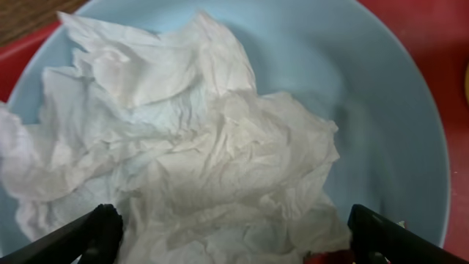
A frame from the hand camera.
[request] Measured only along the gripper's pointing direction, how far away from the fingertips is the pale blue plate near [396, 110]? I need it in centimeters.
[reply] 3.6 centimeters from the fingertips.
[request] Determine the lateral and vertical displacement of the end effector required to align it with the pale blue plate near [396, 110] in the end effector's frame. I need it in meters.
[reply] To line the gripper up with the pale blue plate near [396, 110] in its own frame, it should move 0.079 meters to the right and 0.032 meters up.
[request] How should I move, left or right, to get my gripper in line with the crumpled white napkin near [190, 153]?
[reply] My answer: left.
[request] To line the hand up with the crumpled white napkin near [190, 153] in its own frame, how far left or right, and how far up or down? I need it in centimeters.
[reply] Shift 1.8 centimeters to the left and 2.1 centimeters up.
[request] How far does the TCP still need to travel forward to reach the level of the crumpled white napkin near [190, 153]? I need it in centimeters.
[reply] Approximately 1.4 centimeters.
